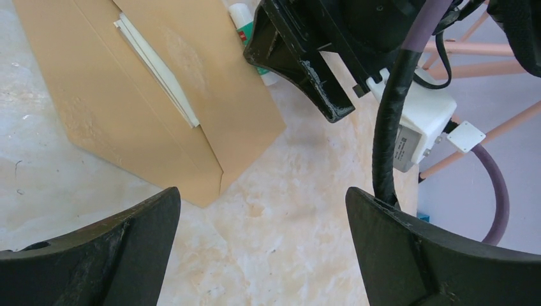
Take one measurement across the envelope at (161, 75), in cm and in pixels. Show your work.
Actual size ≈ 16.1 cm
Edge pixels: (64, 126), (237, 37)
Size in pixels = √((237 - 64)² + (126 - 37)²) = 195 px
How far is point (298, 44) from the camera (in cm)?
18.4
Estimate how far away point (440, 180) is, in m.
0.567
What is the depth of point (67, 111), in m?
0.180
